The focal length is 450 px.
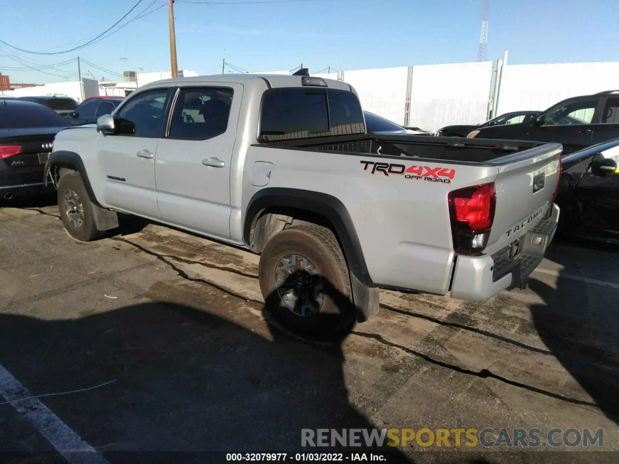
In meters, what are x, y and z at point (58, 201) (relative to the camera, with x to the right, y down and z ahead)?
(-3.30, -0.40, 5.96)

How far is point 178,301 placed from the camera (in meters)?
4.19

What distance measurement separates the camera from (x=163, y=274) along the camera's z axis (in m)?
4.85

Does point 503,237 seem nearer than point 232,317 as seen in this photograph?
Yes

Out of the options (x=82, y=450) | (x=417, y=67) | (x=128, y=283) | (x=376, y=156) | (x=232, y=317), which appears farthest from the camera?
(x=417, y=67)

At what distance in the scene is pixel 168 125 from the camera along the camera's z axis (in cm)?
441

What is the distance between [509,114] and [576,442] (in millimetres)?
12946

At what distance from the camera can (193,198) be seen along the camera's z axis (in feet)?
13.9

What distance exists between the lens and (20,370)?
3.11 meters

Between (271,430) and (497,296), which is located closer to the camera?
(271,430)

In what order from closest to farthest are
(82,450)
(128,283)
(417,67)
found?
(82,450)
(128,283)
(417,67)

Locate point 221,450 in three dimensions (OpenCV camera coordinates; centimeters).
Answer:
(-47, 118, 245)

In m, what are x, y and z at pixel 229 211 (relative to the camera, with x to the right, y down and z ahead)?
(-0.69, -0.18, 3.93)

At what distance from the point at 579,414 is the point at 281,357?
194 cm

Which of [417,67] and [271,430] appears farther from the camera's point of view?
[417,67]

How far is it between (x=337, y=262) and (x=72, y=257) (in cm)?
365

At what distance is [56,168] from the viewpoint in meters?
6.11

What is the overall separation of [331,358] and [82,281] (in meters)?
2.85

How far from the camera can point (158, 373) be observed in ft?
10.2

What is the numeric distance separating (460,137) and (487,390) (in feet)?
7.95

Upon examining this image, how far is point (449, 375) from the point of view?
3.11 meters

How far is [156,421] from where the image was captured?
2656 mm

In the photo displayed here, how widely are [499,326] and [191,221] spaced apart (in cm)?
290
